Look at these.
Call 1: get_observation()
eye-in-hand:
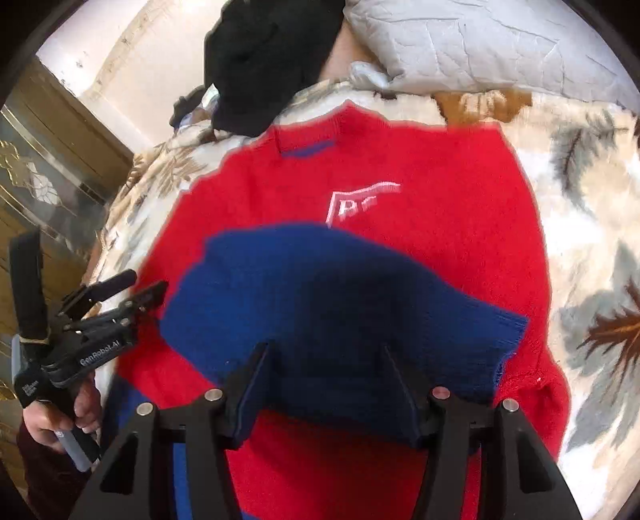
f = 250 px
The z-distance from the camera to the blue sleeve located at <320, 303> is 12.3 cm.
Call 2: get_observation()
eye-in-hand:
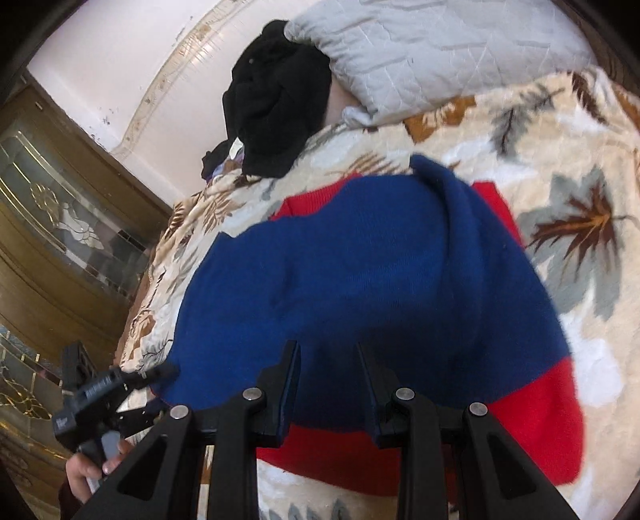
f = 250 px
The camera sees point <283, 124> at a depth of 43.5 cm.
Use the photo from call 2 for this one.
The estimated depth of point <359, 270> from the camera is 18.2 cm.
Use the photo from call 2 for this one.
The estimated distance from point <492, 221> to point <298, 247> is 17.6 cm.
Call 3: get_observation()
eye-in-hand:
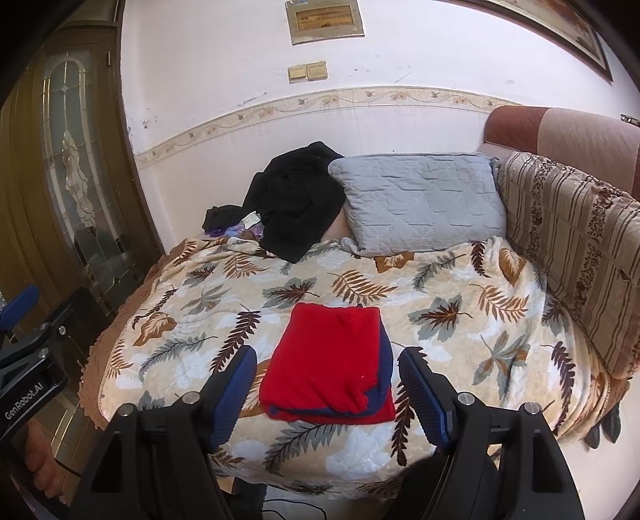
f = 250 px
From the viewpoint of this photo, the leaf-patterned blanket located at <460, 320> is 47.7 cm away.
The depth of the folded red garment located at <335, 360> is 36.8 cm.
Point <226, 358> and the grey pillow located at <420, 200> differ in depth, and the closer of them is point <226, 358>.
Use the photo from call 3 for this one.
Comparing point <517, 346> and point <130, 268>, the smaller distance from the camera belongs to point <517, 346>.
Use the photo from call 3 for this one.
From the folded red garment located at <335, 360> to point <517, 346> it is 37.7 cm.
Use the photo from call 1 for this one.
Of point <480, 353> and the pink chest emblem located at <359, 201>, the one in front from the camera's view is point <480, 353>.
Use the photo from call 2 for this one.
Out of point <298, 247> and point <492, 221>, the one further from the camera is point <298, 247>.
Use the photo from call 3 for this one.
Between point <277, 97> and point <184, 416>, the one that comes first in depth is point <184, 416>.
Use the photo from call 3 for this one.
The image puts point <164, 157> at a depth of 103.4 cm.
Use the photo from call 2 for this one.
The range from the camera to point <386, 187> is 21.4 cm.
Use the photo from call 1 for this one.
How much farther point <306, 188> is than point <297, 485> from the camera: 9.4 cm.
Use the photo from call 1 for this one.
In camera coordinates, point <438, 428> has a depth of 6.1 cm.
